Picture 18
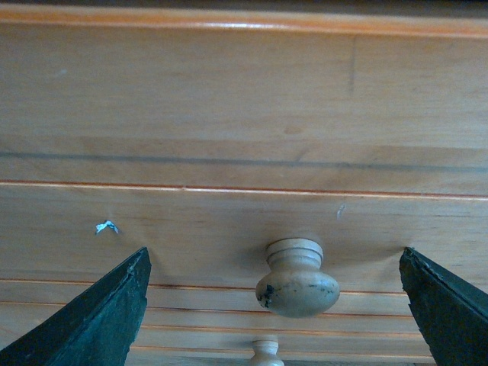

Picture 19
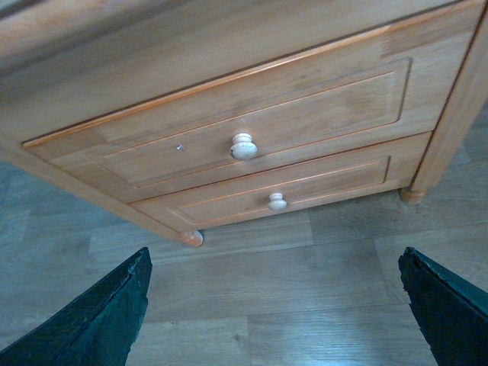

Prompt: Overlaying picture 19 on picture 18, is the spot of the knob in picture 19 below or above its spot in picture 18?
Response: above

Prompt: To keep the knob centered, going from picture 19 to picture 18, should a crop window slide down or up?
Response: down

